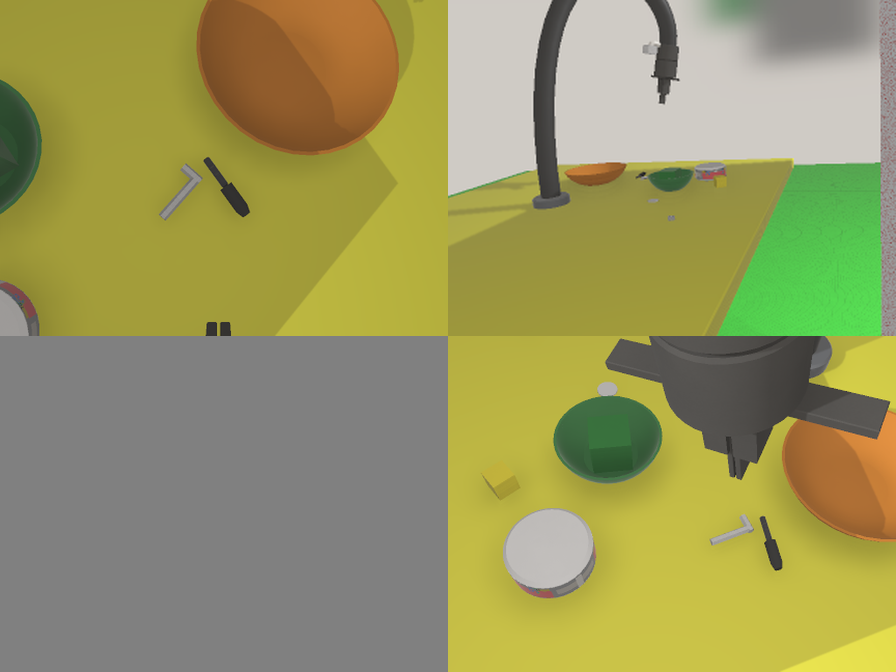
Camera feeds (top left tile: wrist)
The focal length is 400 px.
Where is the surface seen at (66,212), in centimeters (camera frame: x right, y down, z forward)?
(-13.1, 3.7, 32.8)

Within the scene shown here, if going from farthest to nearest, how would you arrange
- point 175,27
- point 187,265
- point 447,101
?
1. point 447,101
2. point 175,27
3. point 187,265

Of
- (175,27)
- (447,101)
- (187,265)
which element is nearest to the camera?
(187,265)

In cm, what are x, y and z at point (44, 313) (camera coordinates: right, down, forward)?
(-14.2, 11.5, 31.3)

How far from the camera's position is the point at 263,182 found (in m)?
0.359

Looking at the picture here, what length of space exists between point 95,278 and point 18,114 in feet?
0.478

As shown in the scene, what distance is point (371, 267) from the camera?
1.191 ft

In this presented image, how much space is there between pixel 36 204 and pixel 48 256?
44 mm

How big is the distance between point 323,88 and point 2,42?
290 millimetres

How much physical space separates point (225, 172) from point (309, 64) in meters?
0.134

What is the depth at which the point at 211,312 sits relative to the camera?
0.334 m

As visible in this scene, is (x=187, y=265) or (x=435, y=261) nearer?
(x=187, y=265)

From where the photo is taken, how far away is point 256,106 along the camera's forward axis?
1.197 feet

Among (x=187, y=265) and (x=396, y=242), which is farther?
(x=396, y=242)

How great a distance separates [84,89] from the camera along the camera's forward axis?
13.65 inches

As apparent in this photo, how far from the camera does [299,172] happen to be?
0.367 m

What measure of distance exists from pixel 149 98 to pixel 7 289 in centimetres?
18.8

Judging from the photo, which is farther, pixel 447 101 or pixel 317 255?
pixel 447 101

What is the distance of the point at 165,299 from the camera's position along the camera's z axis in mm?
330

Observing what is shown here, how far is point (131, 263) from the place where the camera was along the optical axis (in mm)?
330

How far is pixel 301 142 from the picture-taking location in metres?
0.346

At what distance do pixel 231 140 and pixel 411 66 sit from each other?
0.205 m

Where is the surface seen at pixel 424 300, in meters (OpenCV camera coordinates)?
(0.185, 0.122, 0.366)
